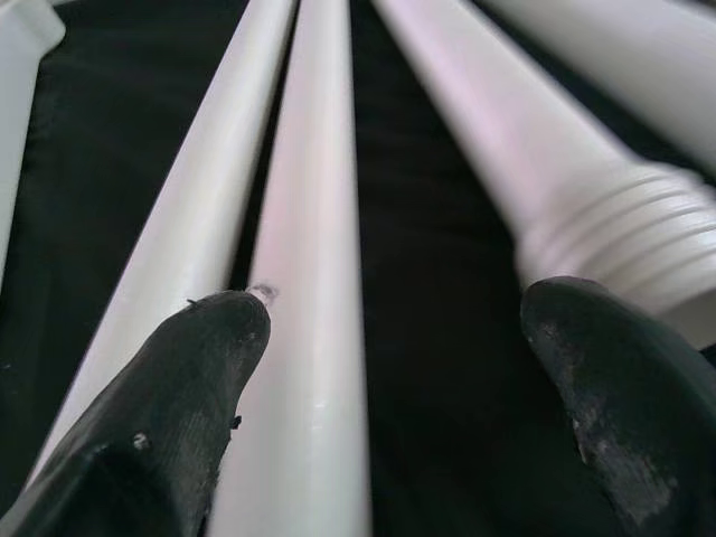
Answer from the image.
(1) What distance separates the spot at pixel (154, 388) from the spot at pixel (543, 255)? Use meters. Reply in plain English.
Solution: The vector from the spot at pixel (154, 388) to the spot at pixel (543, 255) has a length of 0.11m.
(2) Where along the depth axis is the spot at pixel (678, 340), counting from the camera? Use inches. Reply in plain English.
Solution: Looking through the camera, the spot at pixel (678, 340) is about 3in away.
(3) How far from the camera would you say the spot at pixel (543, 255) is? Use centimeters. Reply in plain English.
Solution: The z-distance from the camera to the spot at pixel (543, 255) is 13cm.
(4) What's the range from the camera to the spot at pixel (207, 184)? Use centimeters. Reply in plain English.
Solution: The distance from the camera to the spot at pixel (207, 184) is 19cm.
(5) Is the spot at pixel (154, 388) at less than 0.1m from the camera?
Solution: yep
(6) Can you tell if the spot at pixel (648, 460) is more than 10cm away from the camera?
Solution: nope
